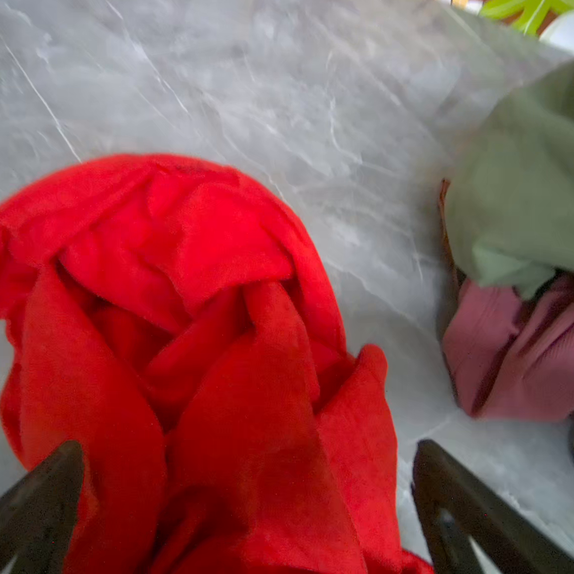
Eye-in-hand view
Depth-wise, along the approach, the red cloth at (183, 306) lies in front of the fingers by 0.07m.
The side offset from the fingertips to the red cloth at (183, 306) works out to 0.03m to the left.
